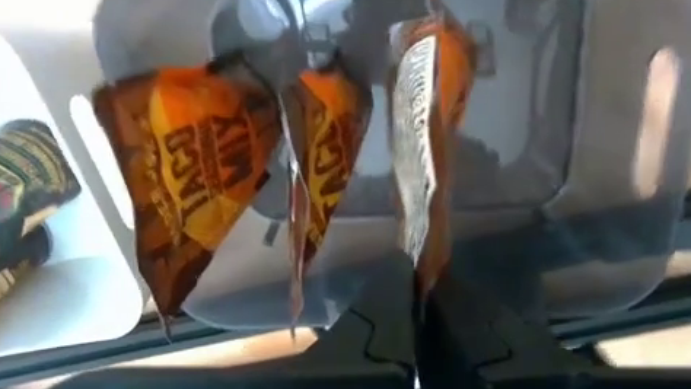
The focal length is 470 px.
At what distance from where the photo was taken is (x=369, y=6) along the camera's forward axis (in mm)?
220

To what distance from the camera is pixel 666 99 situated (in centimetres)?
22.8

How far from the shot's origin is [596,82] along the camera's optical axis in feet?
0.745

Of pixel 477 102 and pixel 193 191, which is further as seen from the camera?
pixel 477 102

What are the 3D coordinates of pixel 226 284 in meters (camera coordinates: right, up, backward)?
(-0.072, -0.055, -0.290)

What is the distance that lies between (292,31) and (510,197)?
5.65 inches

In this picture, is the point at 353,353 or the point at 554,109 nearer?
the point at 353,353

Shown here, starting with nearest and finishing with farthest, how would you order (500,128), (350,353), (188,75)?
1. (350,353)
2. (188,75)
3. (500,128)

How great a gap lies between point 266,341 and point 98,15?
21.8cm

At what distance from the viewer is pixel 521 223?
26.2 cm

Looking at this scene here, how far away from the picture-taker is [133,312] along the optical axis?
207mm

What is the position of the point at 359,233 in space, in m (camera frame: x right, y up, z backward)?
(0.008, -0.022, -0.268)

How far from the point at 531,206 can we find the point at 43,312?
10.06 inches

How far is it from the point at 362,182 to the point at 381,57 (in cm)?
6.7

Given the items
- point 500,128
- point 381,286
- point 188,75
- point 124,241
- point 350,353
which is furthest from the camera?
point 500,128

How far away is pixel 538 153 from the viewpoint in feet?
0.802

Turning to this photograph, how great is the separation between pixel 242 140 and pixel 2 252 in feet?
0.424

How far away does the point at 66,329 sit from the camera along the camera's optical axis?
21.5 centimetres

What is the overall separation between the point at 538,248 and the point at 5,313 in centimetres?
27.8

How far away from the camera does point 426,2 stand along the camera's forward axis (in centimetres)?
21.8

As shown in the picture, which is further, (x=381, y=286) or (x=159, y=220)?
(x=159, y=220)

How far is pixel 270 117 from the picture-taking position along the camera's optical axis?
0.227 m

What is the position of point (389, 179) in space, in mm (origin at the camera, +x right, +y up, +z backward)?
(24, 8, -254)
